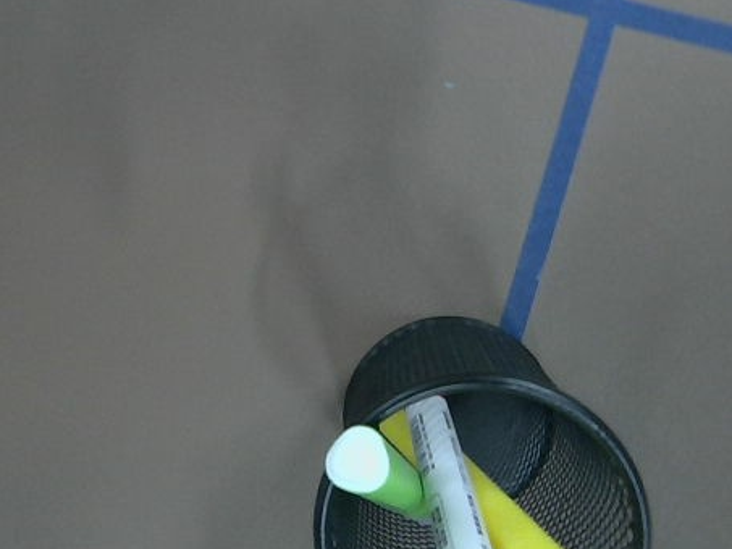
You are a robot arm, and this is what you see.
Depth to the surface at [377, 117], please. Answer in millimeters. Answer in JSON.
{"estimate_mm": 285}
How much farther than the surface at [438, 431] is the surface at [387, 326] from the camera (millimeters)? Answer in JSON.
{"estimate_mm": 79}
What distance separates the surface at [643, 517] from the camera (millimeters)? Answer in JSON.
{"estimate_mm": 202}
